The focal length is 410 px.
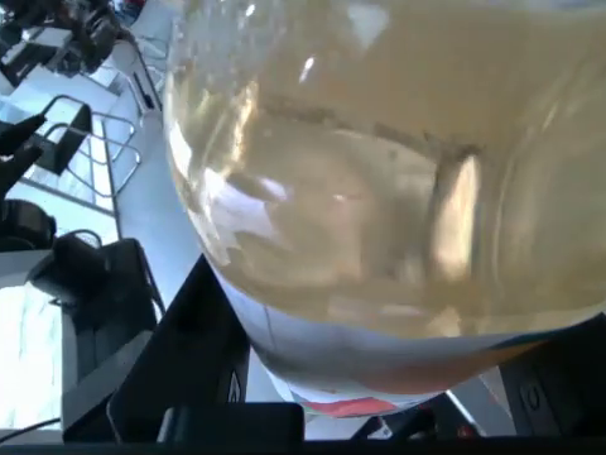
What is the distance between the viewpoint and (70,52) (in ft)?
6.60

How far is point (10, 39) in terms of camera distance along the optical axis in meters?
1.81

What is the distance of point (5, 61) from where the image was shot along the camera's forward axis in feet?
6.05

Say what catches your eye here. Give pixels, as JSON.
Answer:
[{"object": "bottle", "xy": [428, 188]}]

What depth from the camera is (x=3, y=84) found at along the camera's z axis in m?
1.86

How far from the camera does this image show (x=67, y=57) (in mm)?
2039
